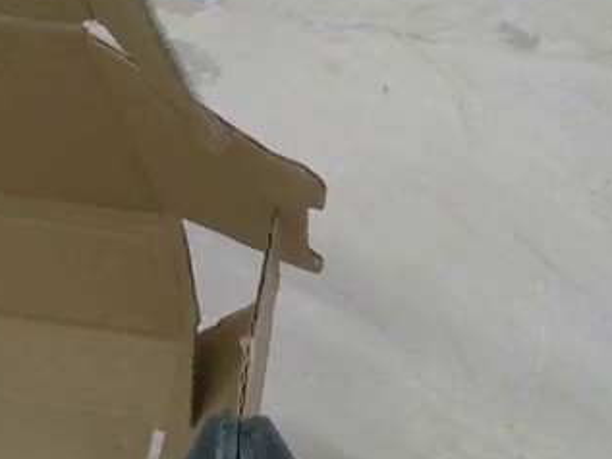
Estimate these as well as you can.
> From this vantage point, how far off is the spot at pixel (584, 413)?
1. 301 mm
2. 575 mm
1
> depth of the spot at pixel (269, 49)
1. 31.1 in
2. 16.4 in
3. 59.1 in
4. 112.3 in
2
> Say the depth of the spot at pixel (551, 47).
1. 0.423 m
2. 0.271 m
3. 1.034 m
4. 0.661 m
1
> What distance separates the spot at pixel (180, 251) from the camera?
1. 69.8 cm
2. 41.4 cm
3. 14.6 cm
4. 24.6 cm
4
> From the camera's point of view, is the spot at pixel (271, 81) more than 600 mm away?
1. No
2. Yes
1
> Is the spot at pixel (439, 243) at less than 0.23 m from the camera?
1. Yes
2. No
2
